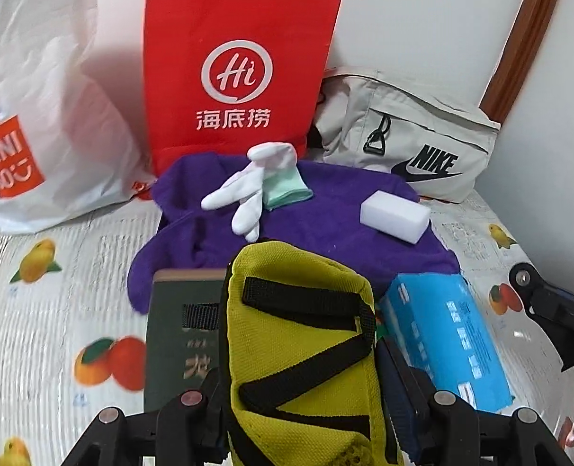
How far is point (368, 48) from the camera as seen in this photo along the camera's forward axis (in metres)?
0.43

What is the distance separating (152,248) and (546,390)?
0.51 meters

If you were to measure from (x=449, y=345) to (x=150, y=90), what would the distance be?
418mm

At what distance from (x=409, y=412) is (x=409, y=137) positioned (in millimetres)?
407

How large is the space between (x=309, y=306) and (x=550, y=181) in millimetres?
688

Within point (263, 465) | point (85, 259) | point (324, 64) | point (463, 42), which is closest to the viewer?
point (263, 465)

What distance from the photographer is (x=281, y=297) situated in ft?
0.36

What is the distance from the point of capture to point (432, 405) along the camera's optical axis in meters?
0.06

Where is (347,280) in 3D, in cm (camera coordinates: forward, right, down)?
(12.2, 2.6, 2.0)

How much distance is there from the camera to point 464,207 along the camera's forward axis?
0.49m

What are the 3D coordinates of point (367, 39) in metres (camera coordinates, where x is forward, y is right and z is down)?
(0.418, 0.130, -0.349)

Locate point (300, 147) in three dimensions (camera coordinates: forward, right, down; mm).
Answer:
(421, 18, -127)

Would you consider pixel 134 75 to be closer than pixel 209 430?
No

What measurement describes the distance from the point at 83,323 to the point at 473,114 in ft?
2.08

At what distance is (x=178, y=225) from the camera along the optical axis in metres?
0.29

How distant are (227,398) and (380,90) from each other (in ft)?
1.34

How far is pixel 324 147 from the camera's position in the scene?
462 mm

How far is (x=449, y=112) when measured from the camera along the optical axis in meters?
0.39

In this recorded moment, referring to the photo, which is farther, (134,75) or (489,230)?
(489,230)

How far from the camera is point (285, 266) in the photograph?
11.4 cm

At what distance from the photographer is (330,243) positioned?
34.5 centimetres

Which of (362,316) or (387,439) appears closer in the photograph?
(387,439)

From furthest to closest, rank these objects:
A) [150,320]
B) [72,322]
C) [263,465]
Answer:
[72,322] → [150,320] → [263,465]
